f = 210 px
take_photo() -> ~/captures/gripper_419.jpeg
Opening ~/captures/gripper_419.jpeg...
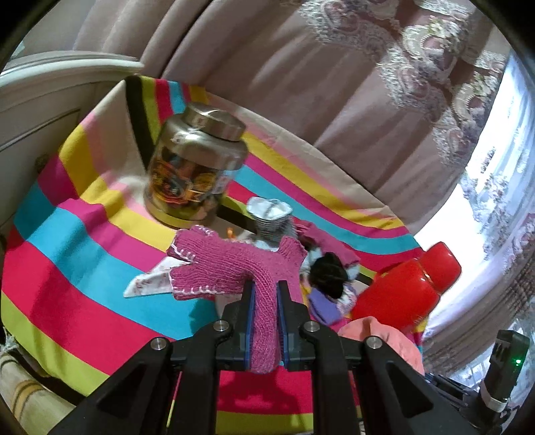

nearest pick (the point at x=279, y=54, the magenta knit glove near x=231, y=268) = The magenta knit glove near x=231, y=268
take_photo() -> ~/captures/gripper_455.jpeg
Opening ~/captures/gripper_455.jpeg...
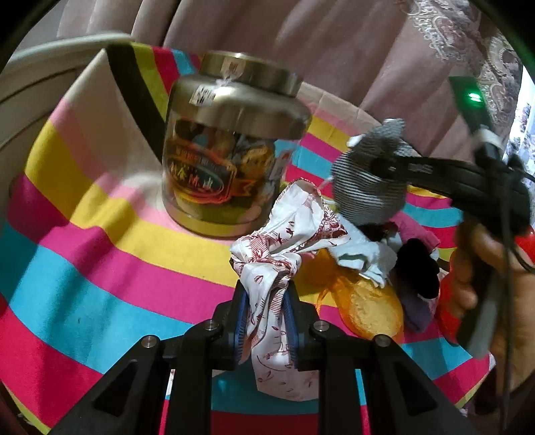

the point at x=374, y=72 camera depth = 0.333 m
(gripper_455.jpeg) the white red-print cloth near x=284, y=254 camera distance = 0.119 m
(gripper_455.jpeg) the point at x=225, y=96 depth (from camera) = 0.119 m
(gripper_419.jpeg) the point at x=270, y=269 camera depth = 0.125 m
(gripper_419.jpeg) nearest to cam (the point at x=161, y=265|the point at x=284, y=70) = The point at x=161, y=265
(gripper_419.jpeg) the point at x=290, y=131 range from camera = 0.543 m
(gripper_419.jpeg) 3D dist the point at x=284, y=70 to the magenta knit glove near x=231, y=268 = 0.524 m
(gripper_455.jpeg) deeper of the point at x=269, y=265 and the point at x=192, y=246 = The point at x=192, y=246
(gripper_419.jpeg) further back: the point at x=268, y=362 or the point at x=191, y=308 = The point at x=191, y=308
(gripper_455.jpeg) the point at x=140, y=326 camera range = 0.123 m
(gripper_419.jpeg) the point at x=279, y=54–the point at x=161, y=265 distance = 0.536 m
